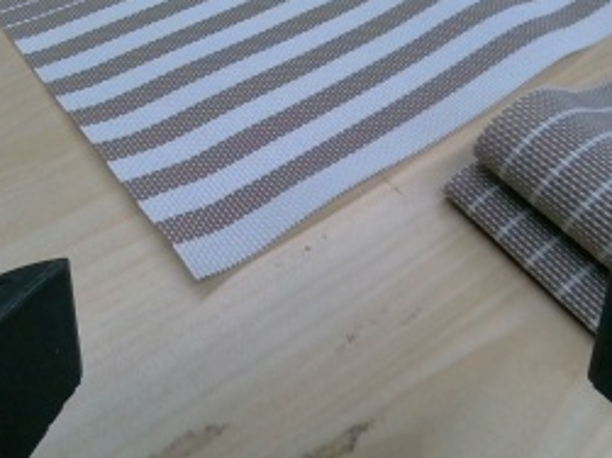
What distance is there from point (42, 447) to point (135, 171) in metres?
0.096

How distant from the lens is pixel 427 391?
15.2 cm

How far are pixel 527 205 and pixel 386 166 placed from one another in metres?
0.051

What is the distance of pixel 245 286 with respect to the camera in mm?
168

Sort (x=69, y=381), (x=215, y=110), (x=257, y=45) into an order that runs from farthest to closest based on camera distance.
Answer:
(x=257, y=45)
(x=215, y=110)
(x=69, y=381)

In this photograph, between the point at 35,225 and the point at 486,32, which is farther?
the point at 486,32

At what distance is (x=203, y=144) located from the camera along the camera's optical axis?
201 mm

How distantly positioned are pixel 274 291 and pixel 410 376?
4.9cm

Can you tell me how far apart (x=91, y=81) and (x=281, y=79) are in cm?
7.9

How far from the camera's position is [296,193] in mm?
189

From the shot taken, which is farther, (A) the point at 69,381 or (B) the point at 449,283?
(B) the point at 449,283

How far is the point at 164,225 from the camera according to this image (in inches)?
7.05

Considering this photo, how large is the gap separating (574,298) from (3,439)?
0.155 m

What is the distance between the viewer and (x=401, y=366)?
0.511ft

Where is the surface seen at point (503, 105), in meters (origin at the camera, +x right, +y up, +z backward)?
(0.080, 0.050, -0.220)

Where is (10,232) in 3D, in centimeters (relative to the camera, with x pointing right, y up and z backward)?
(-10.0, -0.1, -17.5)

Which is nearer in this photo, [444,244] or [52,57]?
[444,244]

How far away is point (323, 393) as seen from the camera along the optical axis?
150mm

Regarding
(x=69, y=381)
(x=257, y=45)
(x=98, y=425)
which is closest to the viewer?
(x=69, y=381)

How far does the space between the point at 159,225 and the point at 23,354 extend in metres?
0.109

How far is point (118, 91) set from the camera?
216 millimetres

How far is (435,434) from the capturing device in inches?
5.72

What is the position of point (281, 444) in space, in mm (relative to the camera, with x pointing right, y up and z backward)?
(-7, -58, -142)
